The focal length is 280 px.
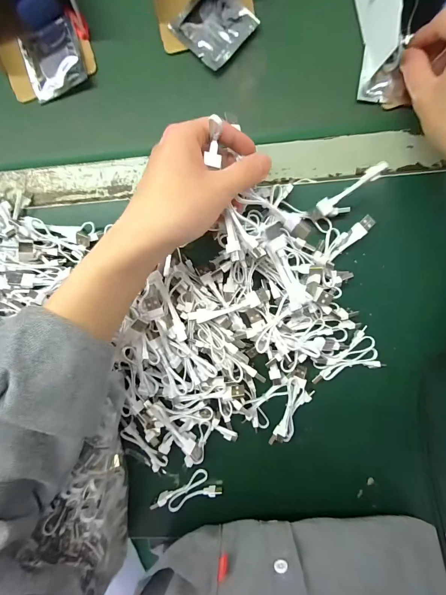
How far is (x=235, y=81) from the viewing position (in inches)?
11.52

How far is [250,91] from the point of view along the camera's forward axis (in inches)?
11.45

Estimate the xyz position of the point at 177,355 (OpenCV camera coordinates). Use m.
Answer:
(-0.045, 0.058, 0.282)

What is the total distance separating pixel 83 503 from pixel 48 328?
0.577 feet

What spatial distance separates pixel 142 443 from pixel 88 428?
135mm

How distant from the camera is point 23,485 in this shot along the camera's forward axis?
21.1cm

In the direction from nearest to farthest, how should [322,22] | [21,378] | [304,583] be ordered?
[21,378]
[304,583]
[322,22]

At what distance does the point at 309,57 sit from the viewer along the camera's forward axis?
282 mm

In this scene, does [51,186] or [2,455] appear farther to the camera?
[51,186]

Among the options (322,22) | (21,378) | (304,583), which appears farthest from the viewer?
(322,22)

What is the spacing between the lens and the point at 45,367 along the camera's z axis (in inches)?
6.81

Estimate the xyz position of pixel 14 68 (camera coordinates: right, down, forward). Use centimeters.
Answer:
(-22.4, -24.5, 30.5)

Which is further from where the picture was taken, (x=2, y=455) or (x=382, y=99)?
(x=382, y=99)

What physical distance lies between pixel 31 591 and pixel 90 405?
119mm

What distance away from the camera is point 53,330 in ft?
0.586

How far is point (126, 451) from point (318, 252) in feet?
1.009

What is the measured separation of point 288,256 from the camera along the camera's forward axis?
0.280m

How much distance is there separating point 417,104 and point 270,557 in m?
0.409

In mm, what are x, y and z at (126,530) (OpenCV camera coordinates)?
(-108, 260, 317)

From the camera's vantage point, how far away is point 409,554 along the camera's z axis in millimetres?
246

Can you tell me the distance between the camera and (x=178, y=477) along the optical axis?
0.332 metres

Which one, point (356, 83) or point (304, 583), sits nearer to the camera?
point (304, 583)
